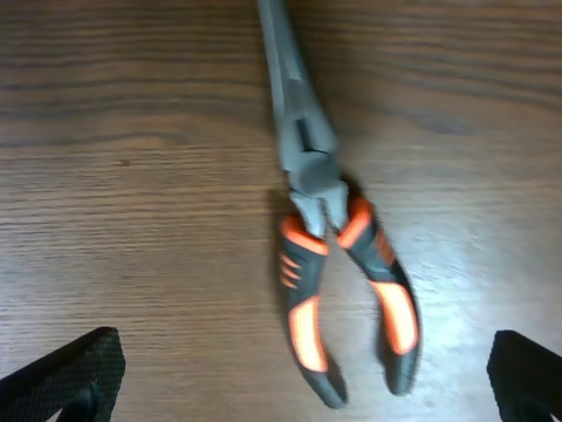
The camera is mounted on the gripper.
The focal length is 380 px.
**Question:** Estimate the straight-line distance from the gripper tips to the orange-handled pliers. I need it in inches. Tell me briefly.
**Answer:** The gap is 2.5 inches.

